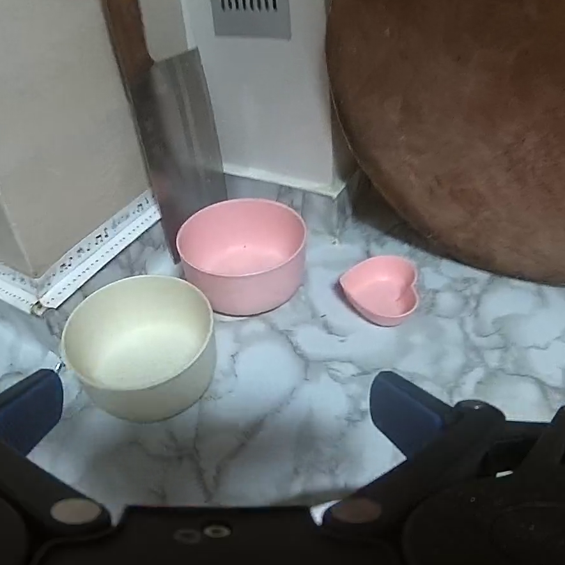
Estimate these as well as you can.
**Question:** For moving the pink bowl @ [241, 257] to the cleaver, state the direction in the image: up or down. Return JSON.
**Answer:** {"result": "up"}

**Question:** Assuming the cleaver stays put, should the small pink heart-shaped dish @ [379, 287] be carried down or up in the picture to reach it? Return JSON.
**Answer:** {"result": "up"}

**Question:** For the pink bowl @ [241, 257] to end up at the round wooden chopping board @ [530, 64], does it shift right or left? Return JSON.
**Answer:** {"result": "right"}

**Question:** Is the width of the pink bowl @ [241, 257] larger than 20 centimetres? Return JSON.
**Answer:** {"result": false}

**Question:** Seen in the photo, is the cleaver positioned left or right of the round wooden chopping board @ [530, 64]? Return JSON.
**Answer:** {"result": "left"}

